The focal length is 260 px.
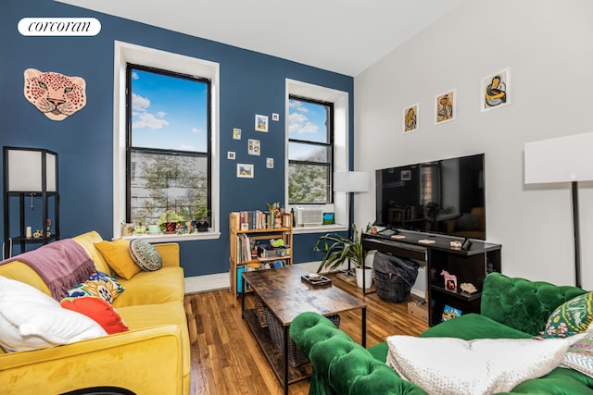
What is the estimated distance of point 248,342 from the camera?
81.0 inches

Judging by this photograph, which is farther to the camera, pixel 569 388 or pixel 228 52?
pixel 228 52

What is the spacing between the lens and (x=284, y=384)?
151 centimetres

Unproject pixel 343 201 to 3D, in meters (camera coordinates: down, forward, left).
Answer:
(0.06, 4.07, -0.73)

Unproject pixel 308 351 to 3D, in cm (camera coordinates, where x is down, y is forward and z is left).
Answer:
(47, 79, -4)

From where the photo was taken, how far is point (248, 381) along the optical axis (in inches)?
64.4

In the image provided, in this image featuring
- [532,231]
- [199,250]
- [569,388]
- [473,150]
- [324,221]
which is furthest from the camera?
[324,221]

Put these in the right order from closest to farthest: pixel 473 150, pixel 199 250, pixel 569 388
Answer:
pixel 569 388 < pixel 473 150 < pixel 199 250

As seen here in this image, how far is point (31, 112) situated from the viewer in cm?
244

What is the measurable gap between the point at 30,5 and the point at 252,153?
249 cm

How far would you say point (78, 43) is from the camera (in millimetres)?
2627

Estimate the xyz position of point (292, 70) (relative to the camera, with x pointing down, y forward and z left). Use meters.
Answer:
(-1.79, 3.67, 0.06)

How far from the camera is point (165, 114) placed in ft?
10.8

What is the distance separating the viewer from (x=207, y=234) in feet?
10.3

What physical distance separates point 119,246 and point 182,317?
107cm

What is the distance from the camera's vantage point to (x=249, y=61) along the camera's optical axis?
341 centimetres

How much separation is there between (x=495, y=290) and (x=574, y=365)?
28.6 inches

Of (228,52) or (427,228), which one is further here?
(228,52)

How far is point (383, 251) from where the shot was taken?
9.39ft

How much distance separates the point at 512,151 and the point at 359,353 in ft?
7.82

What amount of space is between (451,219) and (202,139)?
3.05m

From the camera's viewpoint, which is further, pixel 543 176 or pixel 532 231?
pixel 532 231

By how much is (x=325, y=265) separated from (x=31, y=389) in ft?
9.68
